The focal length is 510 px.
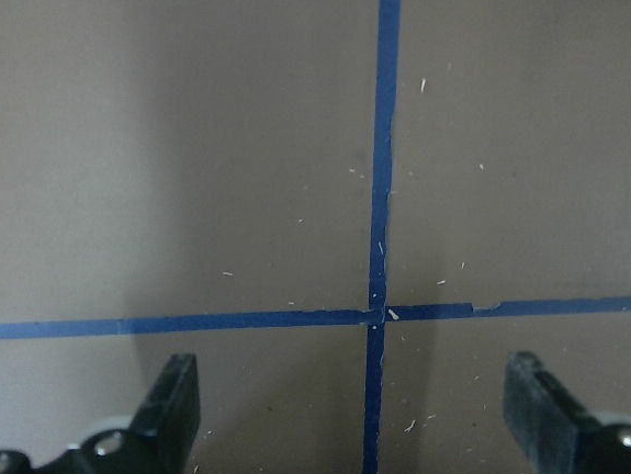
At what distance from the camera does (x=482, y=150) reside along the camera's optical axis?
0.850 ft

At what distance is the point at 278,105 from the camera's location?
0.245m

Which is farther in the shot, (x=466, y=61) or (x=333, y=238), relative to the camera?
(x=333, y=238)

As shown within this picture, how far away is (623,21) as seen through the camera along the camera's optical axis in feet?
0.790

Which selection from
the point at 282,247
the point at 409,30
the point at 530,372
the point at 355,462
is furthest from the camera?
the point at 355,462

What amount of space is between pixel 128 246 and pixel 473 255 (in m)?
0.183

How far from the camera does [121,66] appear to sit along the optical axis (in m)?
0.234

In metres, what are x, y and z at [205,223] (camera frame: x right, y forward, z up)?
(-0.056, 0.264, 0.007)

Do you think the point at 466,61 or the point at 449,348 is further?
the point at 449,348

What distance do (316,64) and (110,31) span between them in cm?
9.4

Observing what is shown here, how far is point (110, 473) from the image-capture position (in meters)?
0.088

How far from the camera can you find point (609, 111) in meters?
0.256

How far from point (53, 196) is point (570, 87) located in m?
0.260

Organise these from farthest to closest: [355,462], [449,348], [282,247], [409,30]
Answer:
1. [355,462]
2. [449,348]
3. [282,247]
4. [409,30]

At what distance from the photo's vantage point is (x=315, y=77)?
24.1 centimetres

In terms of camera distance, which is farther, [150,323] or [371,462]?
[371,462]

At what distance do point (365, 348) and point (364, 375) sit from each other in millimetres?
19

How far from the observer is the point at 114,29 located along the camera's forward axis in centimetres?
22.9

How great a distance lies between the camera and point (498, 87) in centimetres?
24.8

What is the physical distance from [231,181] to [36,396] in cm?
17.3

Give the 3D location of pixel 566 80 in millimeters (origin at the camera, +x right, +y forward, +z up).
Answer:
(122, 249, 76)

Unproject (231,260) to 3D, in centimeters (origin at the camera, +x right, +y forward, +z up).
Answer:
(-4.5, 27.2, -1.3)

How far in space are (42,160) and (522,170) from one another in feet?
0.787
